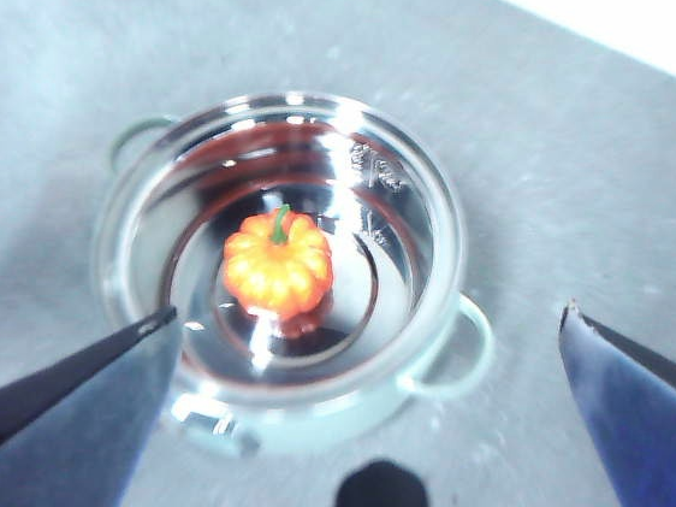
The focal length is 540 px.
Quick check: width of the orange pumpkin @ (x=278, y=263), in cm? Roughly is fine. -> 8cm.
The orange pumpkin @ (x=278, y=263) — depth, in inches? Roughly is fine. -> 15in.
